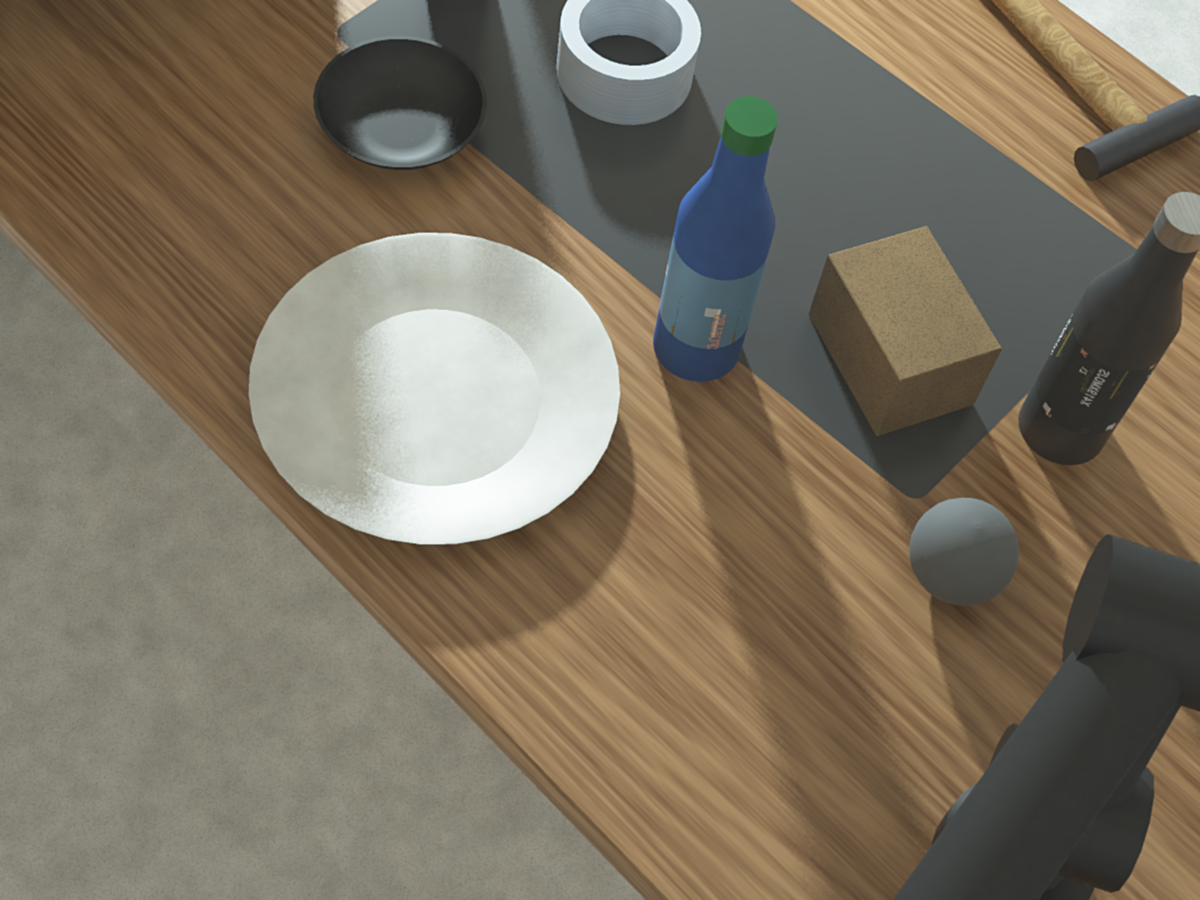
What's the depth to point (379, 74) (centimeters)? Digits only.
127.7
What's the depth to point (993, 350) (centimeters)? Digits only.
112.5
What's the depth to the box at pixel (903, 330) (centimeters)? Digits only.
112.7
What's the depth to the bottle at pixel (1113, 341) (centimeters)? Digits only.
105.1
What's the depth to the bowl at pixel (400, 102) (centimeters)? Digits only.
127.2
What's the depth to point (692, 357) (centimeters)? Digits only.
115.2
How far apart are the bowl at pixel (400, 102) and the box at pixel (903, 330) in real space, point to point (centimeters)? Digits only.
40.8
